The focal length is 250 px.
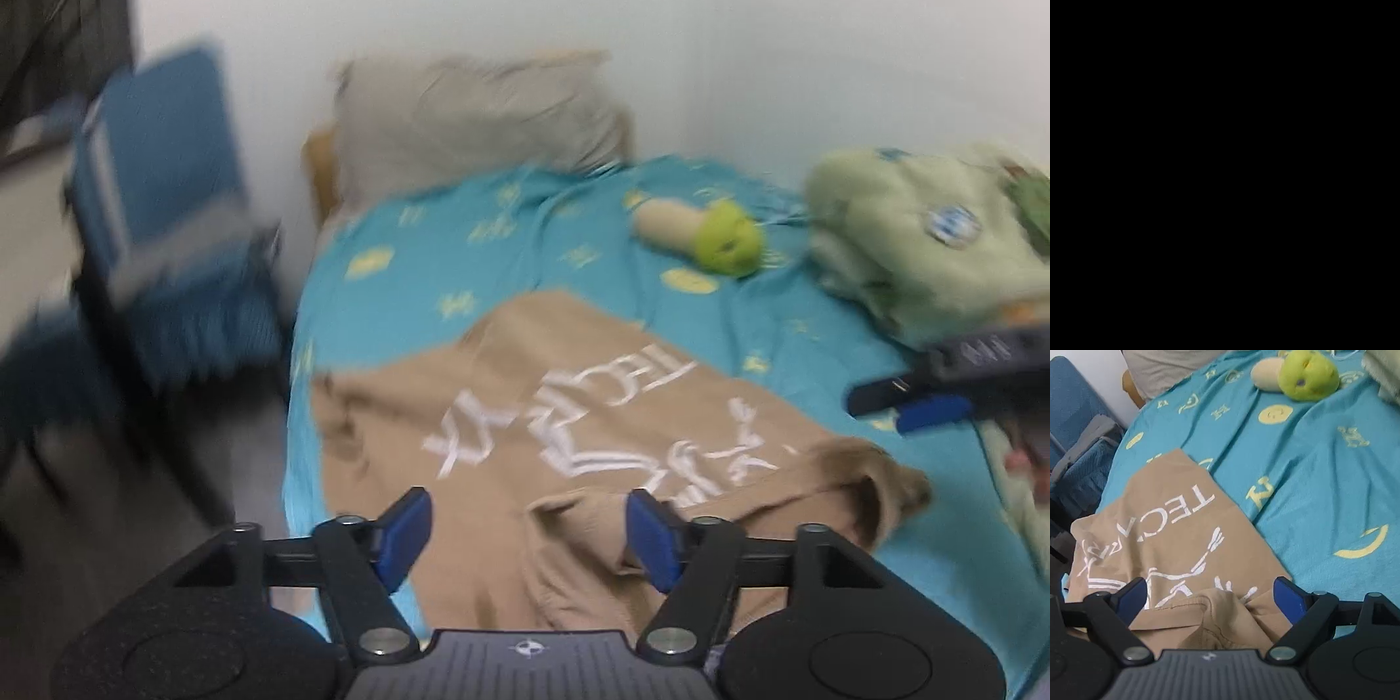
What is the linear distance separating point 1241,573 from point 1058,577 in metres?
1.483

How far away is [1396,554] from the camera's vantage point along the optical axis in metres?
0.187

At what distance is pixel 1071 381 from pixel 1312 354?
122.6 cm

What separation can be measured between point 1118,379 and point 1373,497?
1281 millimetres

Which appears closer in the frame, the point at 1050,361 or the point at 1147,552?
the point at 1147,552

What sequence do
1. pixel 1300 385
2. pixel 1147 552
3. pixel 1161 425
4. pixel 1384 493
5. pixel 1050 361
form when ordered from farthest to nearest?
pixel 1050 361, pixel 1161 425, pixel 1300 385, pixel 1147 552, pixel 1384 493

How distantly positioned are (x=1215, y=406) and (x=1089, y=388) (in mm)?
949

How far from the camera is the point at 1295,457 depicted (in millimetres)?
314

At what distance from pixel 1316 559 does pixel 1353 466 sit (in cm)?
13.9

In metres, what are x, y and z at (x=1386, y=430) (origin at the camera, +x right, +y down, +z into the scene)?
(0.239, -0.137, 0.292)

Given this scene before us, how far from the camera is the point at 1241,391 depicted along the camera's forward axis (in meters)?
0.541

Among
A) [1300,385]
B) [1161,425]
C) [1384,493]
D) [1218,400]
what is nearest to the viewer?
[1384,493]

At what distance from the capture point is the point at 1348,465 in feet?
0.916

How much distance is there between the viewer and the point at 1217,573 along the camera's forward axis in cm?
24.2

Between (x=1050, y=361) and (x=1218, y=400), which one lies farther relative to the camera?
(x=1050, y=361)

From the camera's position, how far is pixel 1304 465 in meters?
0.299

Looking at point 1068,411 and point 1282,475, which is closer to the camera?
point 1282,475

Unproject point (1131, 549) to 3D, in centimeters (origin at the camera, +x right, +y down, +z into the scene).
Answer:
(-11.6, 3.0, 29.8)

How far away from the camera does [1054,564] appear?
1395mm

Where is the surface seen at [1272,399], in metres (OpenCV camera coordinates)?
(0.099, -0.252, 0.458)

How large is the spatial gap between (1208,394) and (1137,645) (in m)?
0.650

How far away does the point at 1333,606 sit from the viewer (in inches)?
3.33

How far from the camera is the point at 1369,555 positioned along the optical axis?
0.197 m
